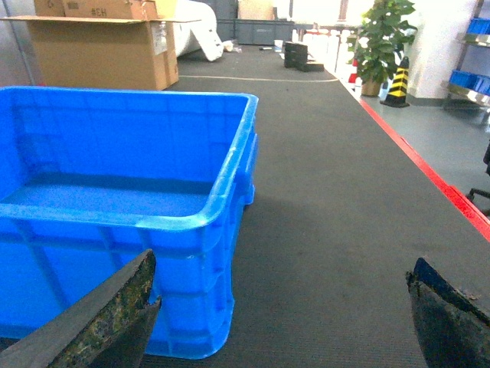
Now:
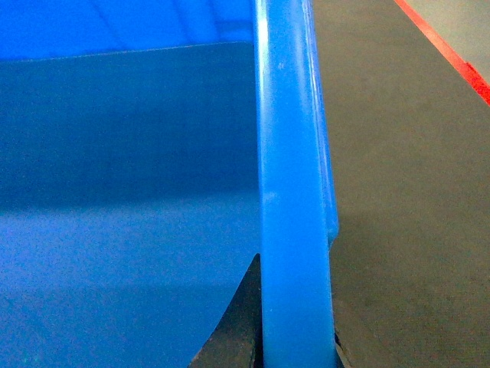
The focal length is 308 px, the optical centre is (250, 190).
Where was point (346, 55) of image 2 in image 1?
[314, 123]
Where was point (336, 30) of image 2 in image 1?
[309, 109]
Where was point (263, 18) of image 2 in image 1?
moved
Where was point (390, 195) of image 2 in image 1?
[329, 196]
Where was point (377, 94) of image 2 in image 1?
[332, 145]
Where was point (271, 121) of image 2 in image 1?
moved
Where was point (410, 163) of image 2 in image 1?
[348, 182]
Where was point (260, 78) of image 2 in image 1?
moved
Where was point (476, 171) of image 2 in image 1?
[394, 190]
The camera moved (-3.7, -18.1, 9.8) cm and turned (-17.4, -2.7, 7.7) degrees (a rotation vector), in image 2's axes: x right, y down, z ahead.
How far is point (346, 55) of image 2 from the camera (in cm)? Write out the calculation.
Same point in image 1: (314, 123)
Lens distortion: small
With the camera's turn undone = (314, 123) rotated by (17.4, 2.7, -7.7) degrees = (321, 3)
Disparity in y = 3 - 55 = -52 px
Pixels from centre = 3 - 190 = -187 px
Depth = (focal length · move down - pixels from centre · move ahead) / disparity = (308 · (-18.1) - (-187) · 9.8) / (-52) = (-5574.8 - (-1832.6)) / (-52) = -3742.2 / (-52) = 72.0 cm
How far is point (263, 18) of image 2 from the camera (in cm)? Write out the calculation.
Same point in image 1: it moved, so can't triangulate
Estimated depth ≈ 9.2 cm
